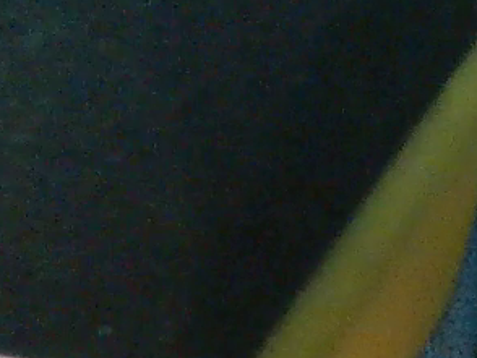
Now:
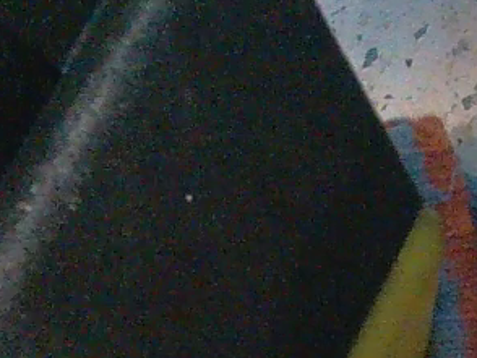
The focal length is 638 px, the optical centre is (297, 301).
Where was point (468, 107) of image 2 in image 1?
out of view
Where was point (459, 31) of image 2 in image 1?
out of view
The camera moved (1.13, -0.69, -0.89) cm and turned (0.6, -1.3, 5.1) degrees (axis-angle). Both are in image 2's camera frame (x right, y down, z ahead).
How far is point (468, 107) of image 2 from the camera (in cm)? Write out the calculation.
Same point in image 1: out of view, so can't triangulate
Estimated depth ≈ 11.2 cm
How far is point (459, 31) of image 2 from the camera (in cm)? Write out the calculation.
Same point in image 1: out of view, so can't triangulate
Estimated depth ≈ 11.5 cm
